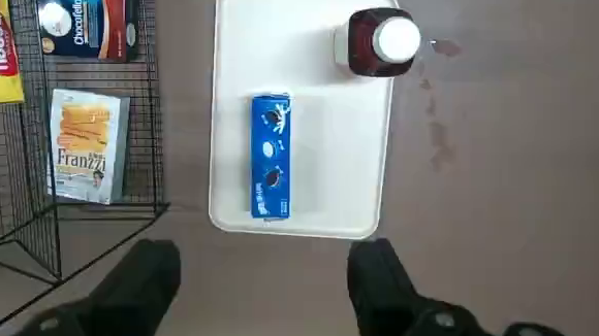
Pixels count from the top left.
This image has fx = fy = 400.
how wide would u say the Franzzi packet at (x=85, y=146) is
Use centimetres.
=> 10.1 cm
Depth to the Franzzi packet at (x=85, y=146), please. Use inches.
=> 22.3 in
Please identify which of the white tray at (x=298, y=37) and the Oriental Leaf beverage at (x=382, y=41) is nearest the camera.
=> the Oriental Leaf beverage
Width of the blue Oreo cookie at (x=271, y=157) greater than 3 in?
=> no
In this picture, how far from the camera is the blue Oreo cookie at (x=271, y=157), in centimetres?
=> 55.2 cm
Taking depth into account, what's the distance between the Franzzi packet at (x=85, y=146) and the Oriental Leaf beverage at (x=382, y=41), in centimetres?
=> 44.5 cm
